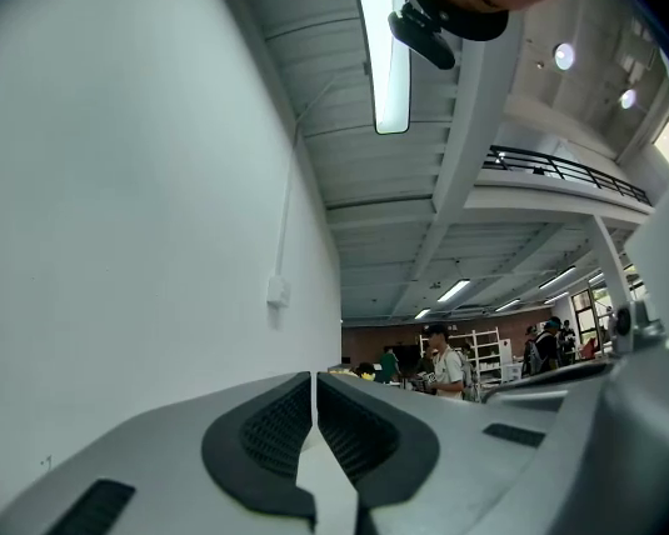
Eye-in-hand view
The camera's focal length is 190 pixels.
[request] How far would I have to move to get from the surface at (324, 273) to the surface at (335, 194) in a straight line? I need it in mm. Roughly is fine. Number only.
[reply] 807
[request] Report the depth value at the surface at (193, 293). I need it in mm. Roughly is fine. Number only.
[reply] 280
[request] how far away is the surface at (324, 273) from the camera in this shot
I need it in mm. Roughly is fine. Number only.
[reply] 1585
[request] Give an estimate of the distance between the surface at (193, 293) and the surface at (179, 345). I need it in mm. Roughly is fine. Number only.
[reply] 95
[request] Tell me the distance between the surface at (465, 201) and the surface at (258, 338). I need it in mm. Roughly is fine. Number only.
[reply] 1968
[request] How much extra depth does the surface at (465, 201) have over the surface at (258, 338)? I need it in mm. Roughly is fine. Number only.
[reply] 1080
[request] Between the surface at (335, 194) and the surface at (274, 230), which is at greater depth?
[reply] surface at (335, 194)
